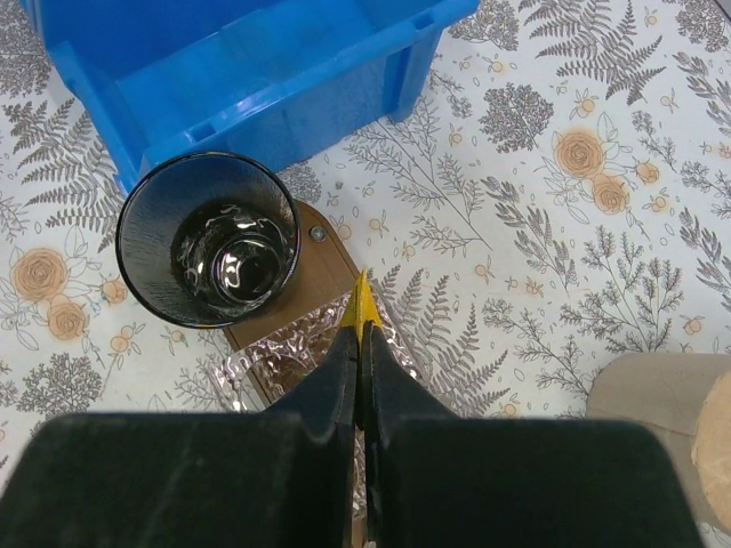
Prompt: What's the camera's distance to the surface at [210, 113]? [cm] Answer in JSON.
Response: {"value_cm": 34.9}

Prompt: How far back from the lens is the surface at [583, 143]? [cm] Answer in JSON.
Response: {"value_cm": 36.1}

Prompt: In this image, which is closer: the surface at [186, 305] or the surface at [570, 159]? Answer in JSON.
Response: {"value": "surface at [186, 305]"}

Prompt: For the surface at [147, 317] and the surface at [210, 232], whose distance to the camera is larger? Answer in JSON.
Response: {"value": "surface at [147, 317]"}

